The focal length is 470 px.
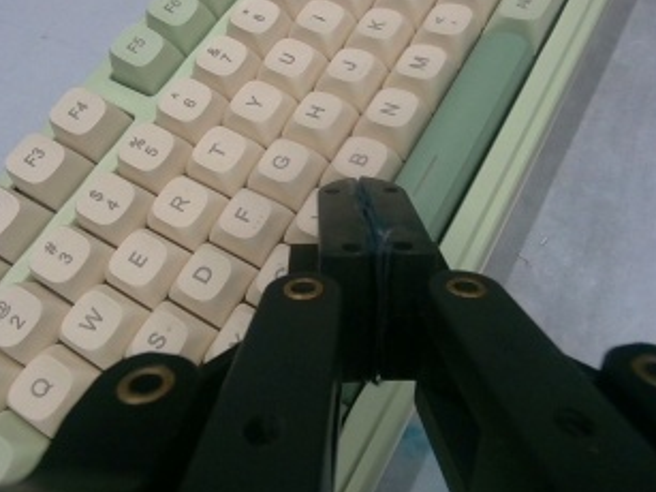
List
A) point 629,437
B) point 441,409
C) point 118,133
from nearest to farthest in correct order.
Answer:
point 629,437, point 441,409, point 118,133

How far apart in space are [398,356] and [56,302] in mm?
92

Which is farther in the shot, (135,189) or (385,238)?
(135,189)

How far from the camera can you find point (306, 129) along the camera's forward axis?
0.132 meters

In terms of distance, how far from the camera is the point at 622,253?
132 millimetres

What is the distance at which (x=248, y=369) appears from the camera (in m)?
0.061

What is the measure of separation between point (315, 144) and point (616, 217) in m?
0.092

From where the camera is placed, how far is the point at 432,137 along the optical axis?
0.127m

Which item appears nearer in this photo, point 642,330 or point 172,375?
point 172,375

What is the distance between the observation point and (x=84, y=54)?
21.2cm

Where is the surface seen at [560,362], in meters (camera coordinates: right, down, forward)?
(0.031, 0.015, 0.060)

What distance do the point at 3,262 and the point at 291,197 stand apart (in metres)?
0.084

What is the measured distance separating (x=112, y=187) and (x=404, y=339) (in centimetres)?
9.2

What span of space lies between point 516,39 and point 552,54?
0.014 meters

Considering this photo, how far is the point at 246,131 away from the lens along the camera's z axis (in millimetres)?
137

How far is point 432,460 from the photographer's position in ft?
0.388

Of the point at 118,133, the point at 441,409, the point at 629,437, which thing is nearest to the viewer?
the point at 629,437

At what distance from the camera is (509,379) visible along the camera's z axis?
2.29 inches

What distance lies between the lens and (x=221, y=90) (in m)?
0.144

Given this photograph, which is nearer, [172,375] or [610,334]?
[172,375]

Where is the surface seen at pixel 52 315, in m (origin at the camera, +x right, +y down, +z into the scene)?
(-0.071, 0.018, 0.119)

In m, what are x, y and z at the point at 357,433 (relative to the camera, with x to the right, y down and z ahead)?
(0.007, 0.042, 0.104)

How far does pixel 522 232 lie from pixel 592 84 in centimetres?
6.4
